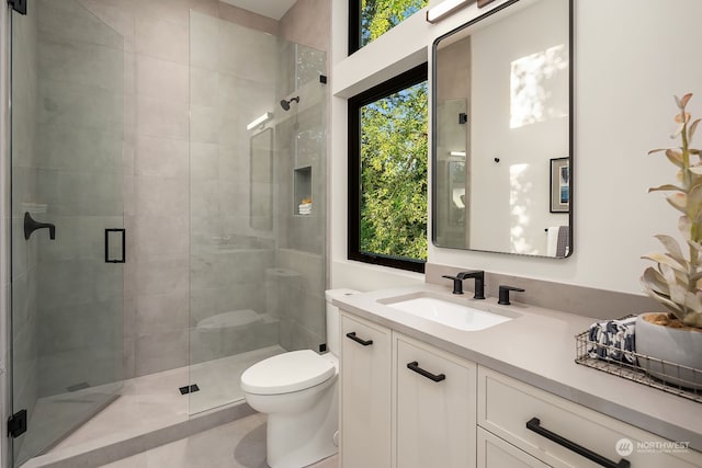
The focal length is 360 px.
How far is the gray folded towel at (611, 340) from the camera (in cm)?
78.5
